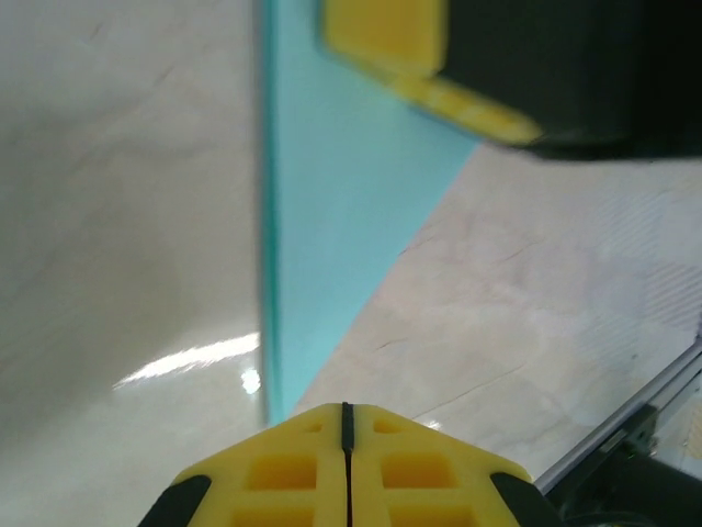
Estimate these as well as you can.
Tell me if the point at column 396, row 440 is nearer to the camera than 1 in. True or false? False
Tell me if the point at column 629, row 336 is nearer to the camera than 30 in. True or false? True
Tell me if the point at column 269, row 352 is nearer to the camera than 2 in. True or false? False
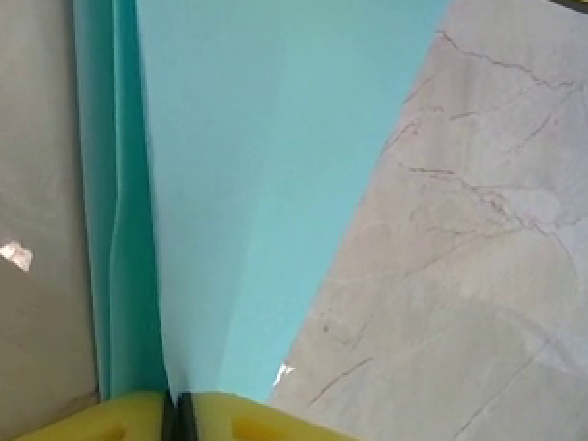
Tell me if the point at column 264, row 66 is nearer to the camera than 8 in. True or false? True
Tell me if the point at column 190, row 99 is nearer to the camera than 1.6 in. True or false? False
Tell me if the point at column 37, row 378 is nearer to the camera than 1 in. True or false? False
